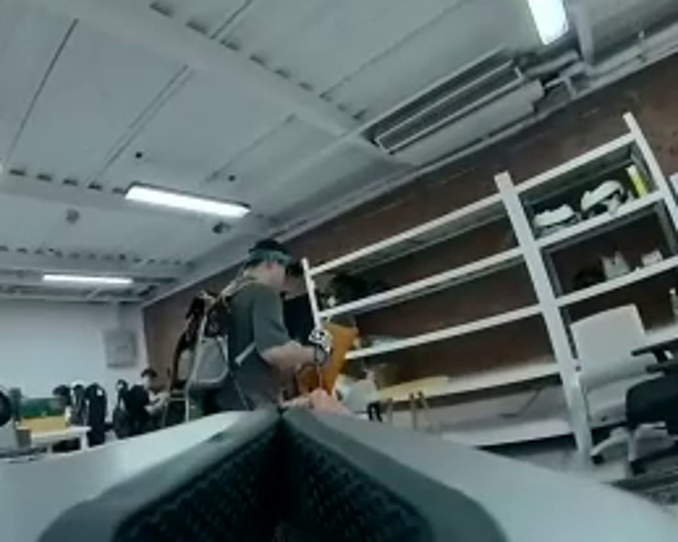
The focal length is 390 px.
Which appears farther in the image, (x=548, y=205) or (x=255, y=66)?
(x=548, y=205)

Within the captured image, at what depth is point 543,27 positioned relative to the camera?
6.595 feet

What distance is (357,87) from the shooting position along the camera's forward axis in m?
2.858

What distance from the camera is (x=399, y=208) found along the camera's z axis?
408.9 centimetres

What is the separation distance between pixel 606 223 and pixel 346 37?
215.8cm

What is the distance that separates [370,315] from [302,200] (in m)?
1.585

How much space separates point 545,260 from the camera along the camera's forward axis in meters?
2.895

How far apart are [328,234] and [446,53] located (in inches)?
96.82

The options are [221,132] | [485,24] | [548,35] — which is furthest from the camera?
[221,132]

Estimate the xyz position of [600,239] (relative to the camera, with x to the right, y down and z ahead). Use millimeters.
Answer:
(2106, -202, 2955)

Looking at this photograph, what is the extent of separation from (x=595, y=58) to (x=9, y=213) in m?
5.713

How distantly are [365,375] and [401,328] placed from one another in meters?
0.614

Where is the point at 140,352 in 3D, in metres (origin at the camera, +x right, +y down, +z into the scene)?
(-3.209, 1.405, 5.974)

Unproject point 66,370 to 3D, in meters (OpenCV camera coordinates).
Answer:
(-4.049, 1.633, 5.138)

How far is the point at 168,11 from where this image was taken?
5.682ft

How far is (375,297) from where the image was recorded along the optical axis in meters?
3.489

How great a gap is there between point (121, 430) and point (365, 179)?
4440 millimetres

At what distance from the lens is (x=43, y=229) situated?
3.723m

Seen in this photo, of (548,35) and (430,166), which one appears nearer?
(548,35)

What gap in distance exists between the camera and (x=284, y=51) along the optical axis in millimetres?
2277

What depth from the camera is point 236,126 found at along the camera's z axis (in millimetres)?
2936

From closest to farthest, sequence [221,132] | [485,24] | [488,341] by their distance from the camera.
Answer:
[485,24], [221,132], [488,341]
